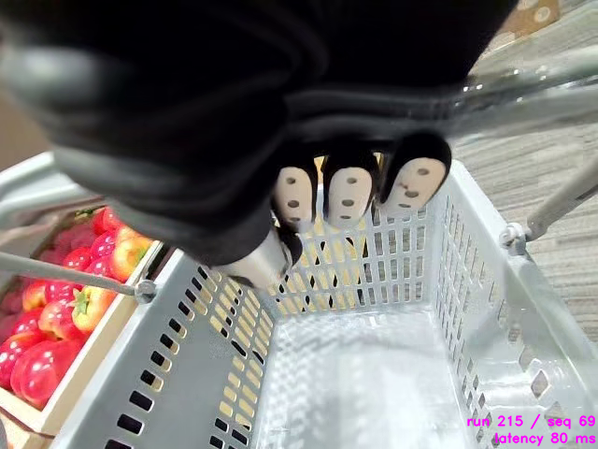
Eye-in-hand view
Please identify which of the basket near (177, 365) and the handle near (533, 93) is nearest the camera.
handle
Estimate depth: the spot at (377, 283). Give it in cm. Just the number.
34.0
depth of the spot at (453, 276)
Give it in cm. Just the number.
23.8
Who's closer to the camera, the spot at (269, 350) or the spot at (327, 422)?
spot at (327, 422)
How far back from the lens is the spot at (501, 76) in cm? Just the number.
6.4
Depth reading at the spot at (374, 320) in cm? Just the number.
35.5
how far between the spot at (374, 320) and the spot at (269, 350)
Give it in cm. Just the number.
14.1
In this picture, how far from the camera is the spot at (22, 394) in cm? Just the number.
36.8
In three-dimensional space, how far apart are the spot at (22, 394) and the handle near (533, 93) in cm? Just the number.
56.9
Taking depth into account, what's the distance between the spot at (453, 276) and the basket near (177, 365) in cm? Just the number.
23.8
